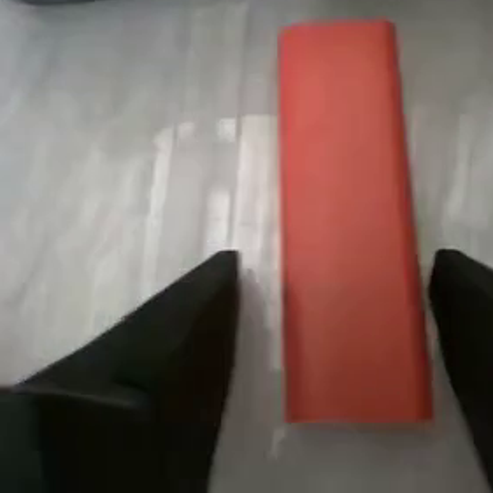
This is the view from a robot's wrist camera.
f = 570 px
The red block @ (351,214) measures 2.2 centimeters across.
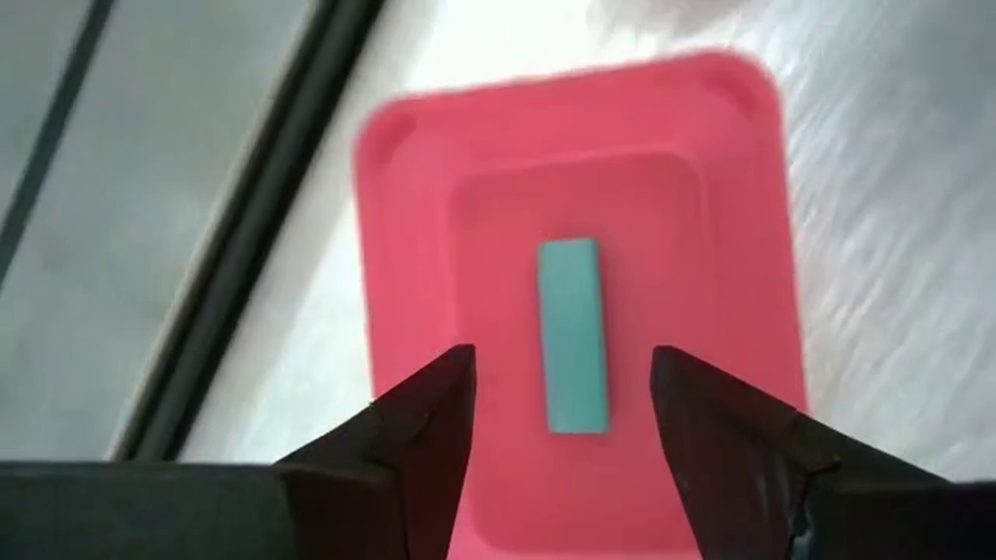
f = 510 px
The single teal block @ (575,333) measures 2.4 centimeters across.
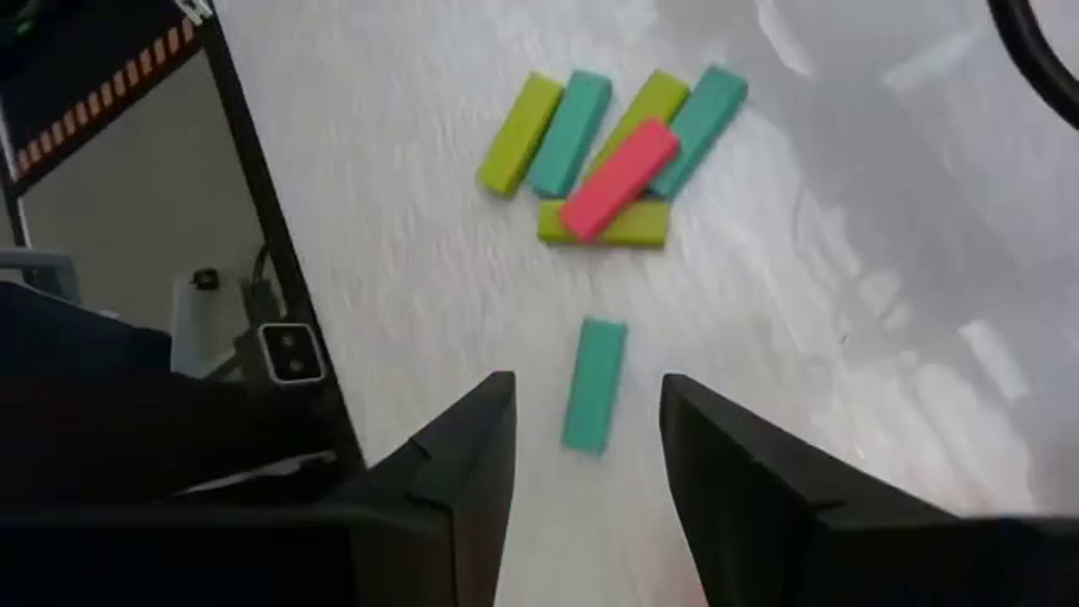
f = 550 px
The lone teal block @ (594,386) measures 2.6 centimeters across.
